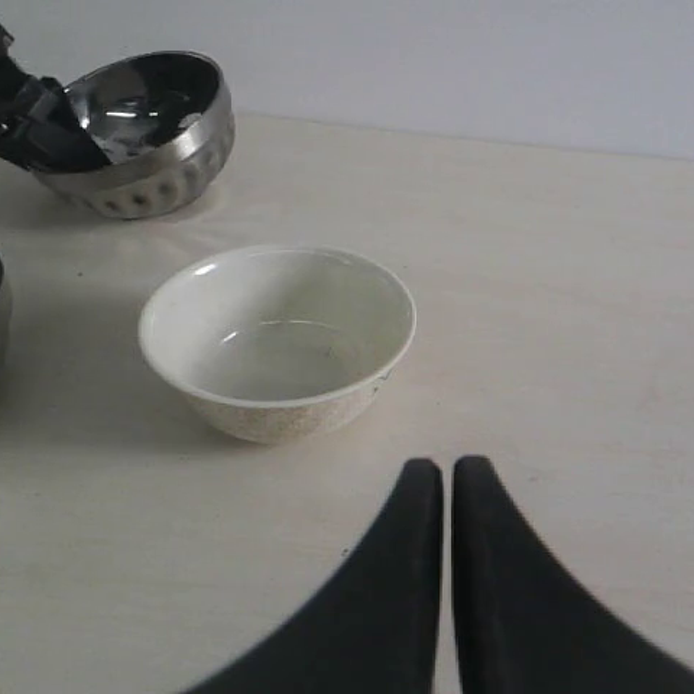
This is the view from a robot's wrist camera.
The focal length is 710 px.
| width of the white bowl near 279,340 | 0.118m. |
